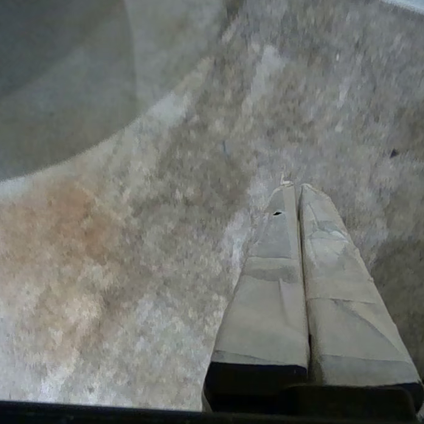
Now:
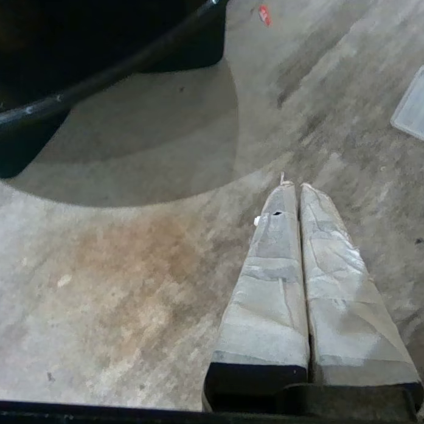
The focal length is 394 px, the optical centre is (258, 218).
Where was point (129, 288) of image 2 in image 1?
[44, 281]
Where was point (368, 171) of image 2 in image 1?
[318, 66]
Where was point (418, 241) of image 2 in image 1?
[393, 154]
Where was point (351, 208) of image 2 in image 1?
[302, 124]
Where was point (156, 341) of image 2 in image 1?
[93, 337]
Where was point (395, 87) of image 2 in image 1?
out of view
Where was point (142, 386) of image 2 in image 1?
[90, 389]
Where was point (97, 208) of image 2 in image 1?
out of view
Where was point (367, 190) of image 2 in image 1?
[321, 94]
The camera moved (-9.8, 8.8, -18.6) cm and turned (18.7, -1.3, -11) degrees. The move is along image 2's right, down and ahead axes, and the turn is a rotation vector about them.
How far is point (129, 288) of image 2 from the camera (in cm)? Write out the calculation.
Match in image 1: (44, 281)
Lens distortion: small
Without the rotation = (44, 281) rotated by (-18.7, 1.3, 11) degrees = (14, 375)
Disparity in x = 14 − 129 = -115 px
Pixels from centre = 14 − 258 = -244 px
Depth = (focal length × move right − pixels from centre × move ahead) / disparity = (394 × (-9.8) − (-244) × (-18.6)) / (-115) = (-3861.2 − 4538.4) / (-115) = -8399.6 / (-115) = 73.0 cm
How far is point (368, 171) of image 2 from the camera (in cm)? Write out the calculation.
Match in image 1: (318, 66)
Lens distortion: small
Without the rotation = (318, 66) rotated by (-18.7, 1.3, 11) degrees = (338, 214)
Disparity in y = 214 − 171 = 43 px
Pixels from centre = 214 − 218 = -4 px
Depth = (focal length × move down − pixels from centre × move ahead) / disparity = (394 × 8.8 − (-4) × (-18.6)) / 43 = (3467.2 − 74.4) / 43 = 3392.8 / 43 = 78.9 cm
